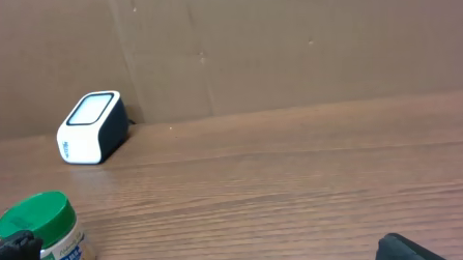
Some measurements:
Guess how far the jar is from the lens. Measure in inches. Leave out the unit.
12.3
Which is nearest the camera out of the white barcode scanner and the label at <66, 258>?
label
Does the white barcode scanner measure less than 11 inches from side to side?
Yes.
